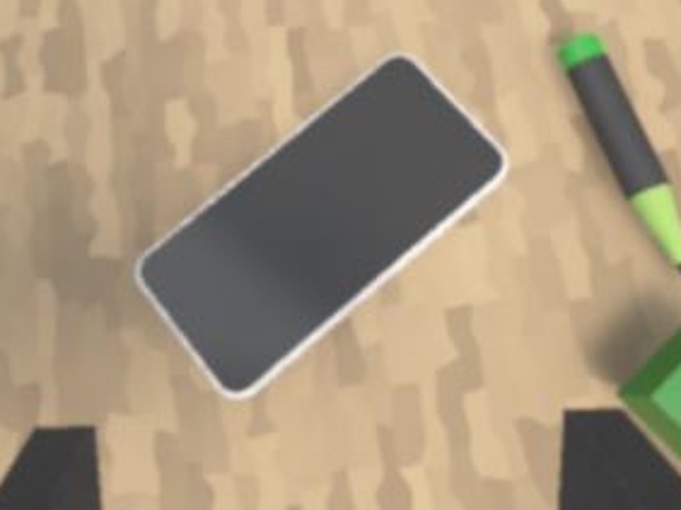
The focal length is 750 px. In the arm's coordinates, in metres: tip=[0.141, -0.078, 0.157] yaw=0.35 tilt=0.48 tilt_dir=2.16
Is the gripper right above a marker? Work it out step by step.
Marker: at (624, 141)
Spot straight below the gripper: (360, 421)
Offset right in the picture ≈ 0.104 m
Offset up in the picture ≈ 0.099 m
Picture right, in the arm's axes = (cos(yaw), sin(yaw)) = (cos(0.35), sin(0.35)) = (0.939, 0.343)
Picture up, in the arm's axes = (-sin(yaw), cos(yaw)) = (-0.343, 0.939)
Move = offset right · picture right + offset up · picture up = 0.104 · (0.939, 0.343) + 0.099 · (-0.343, 0.939) = (0.064, 0.129) m
Target = tip + move = (0.141, -0.078) + (0.064, 0.129) = (0.205, 0.051) m
Length of the move = √(0.064² + 0.129²) = 0.144 m
Lined up (within 0.02 m)? 0.144 ≥ 0.02, so no
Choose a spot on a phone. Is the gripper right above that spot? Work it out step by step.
Phone: at (319, 223)
Spot straight below the gripper: (360, 421)
Offset right in the picture ≈ -0.013 m
Offset up in the picture ≈ 0.075 m
Picture right, in the arm's axes = (cos(yaw), sin(yaw)) = (cos(0.35), sin(0.35)) = (0.939, 0.343)
Picture up, in the arm's axes = (-sin(yaw), cos(yaw)) = (-0.343, 0.939)
Move = offset right · picture right + offset up · picture up = -0.013 · (0.939, 0.343) + 0.075 · (-0.343, 0.939) = (-0.038, 0.066) m
Target = tip + move = (0.141, -0.078) + (-0.038, 0.066) = (0.103, -0.012) m
Length of the move = √((-0.038)² + 0.066²) = 0.076 m
Lined up (within 0.02 m)? 0.076 ≥ 0.02, so no
